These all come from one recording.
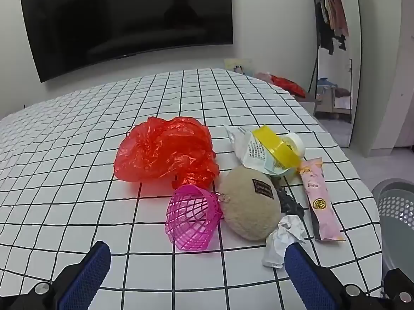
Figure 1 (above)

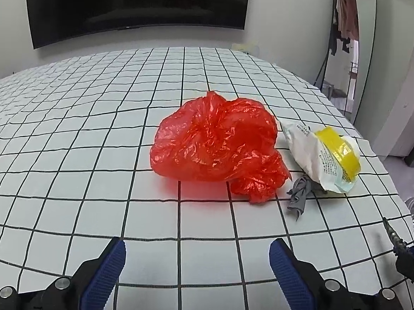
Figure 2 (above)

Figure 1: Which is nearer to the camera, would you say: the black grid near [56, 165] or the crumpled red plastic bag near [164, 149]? the crumpled red plastic bag
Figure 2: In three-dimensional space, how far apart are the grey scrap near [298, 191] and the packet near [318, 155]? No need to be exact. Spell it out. four centimetres
